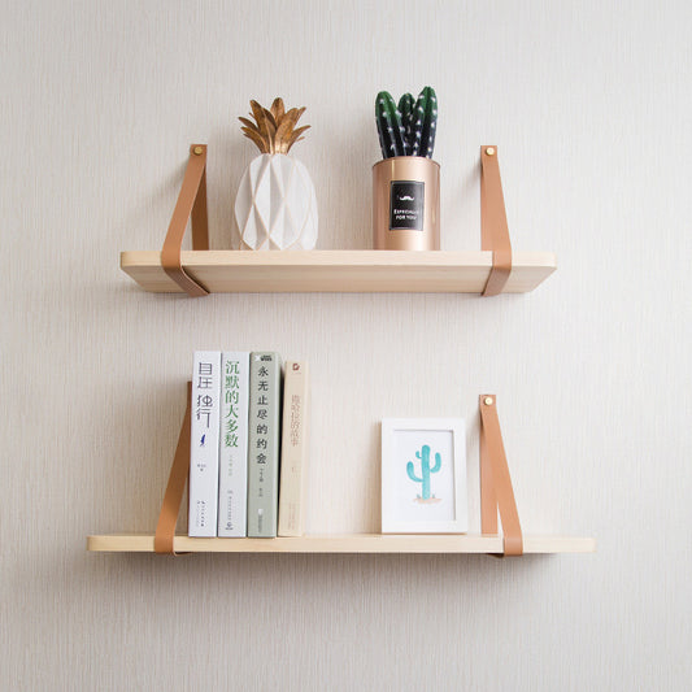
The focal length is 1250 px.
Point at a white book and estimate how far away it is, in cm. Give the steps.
Position in the image: (234, 445)
Endpoints: (231, 536), (234, 351)
Span in the image = sqrt((234 - 231)^2 + (536 - 351)^2) = 185 px
Actual span ≈ 20.8 cm
Distance from the camera = focal length * actual span / span in the image = 1250 * 20.8 / 185 = 140.5 cm
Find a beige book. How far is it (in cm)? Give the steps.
Position in the image: (294, 451)
Endpoints: (291, 535), (296, 362)
Span in the image = sqrt((296 - 291)^2 + (535 - 362)^2) = 173 px
Actual span ≈ 19.6 cm
Distance from the camera = focal length * actual span / span in the image = 1250 * 19.6 / 173 = 141.6 cm
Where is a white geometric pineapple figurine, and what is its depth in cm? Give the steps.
Position in the image: (275, 185)
Endpoints: (274, 99), (278, 248)
Span in the image = sqrt((278 - 274)^2 + (248 - 99)^2) = 149 px
Actual span ≈ 17.4 cm
Distance from the camera = focal length * actual span / span in the image = 1250 * 17.4 / 149 = 146.0 cm
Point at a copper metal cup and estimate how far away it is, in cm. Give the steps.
Position in the image: (407, 203)
Endpoints: (407, 156), (407, 248)
Span in the image = 248 - 156 = 92 px
Actual span ≈ 10.6 cm
Distance from the camera = focal length * actual span / span in the image = 1250 * 10.6 / 92 = 144.0 cm
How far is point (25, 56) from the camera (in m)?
1.566
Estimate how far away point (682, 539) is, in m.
1.497
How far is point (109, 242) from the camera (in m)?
1.542
